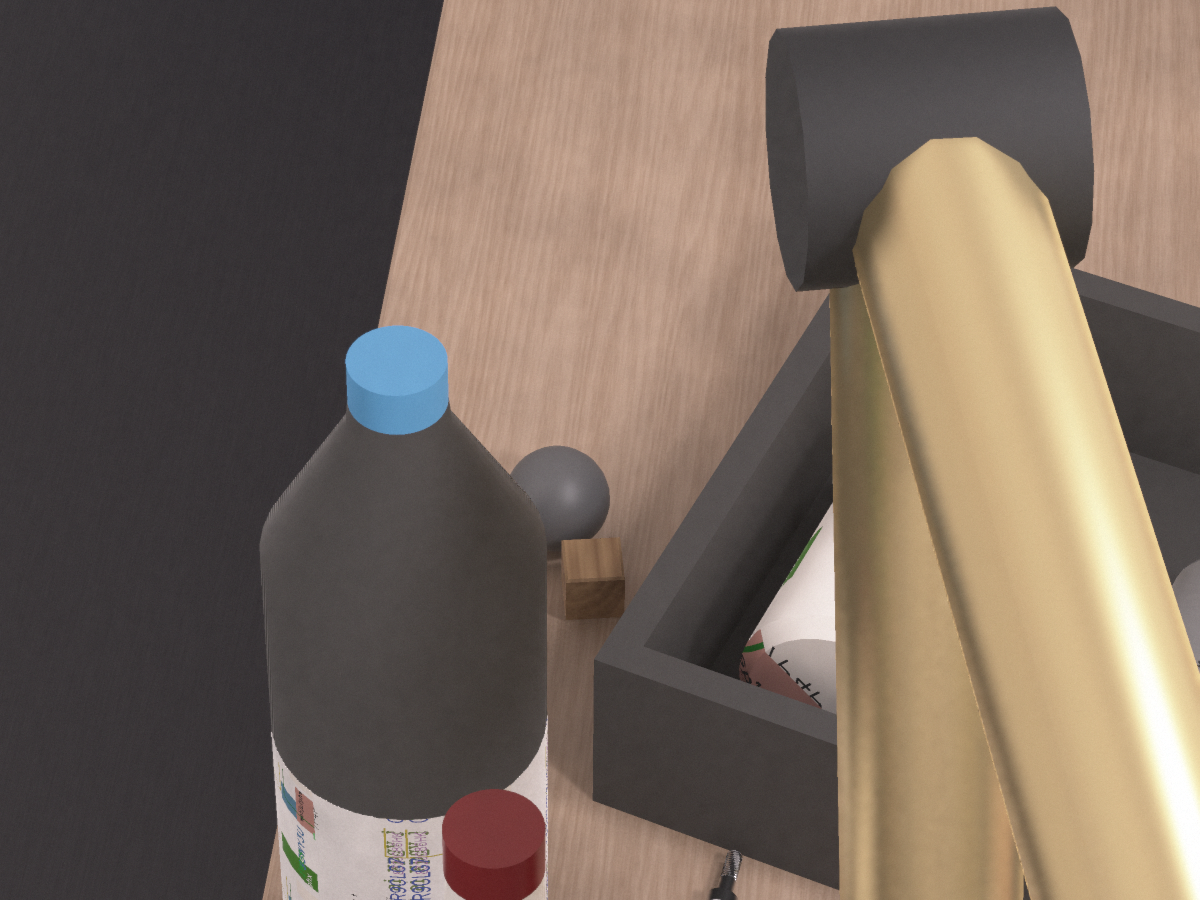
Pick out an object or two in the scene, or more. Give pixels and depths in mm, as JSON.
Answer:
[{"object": "bolt", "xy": [727, 878], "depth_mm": 1564}, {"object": "ball", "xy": [565, 492], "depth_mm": 1660}]

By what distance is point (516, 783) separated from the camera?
140.4 cm

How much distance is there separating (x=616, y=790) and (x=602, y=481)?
0.448 ft

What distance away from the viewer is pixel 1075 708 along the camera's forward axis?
108.1 centimetres

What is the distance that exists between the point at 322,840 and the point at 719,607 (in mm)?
261

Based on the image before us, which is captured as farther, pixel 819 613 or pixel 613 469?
pixel 613 469

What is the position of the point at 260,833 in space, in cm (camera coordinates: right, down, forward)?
(-20.2, 22.8, 265.0)

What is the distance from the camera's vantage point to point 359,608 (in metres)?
1.333

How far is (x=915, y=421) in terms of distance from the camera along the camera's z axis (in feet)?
3.813

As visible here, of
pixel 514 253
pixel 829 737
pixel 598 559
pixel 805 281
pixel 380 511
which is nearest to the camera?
pixel 805 281

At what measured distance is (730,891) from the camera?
155.7 cm

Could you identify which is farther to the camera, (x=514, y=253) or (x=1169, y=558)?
(x=514, y=253)

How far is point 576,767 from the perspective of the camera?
1.611 metres

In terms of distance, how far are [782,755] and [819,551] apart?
0.082 meters

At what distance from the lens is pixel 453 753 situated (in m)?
1.372

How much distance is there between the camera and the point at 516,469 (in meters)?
1.673

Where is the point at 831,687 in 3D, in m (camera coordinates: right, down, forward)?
(0.081, 0.083, 1.557)

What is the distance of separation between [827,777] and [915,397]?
0.391 m
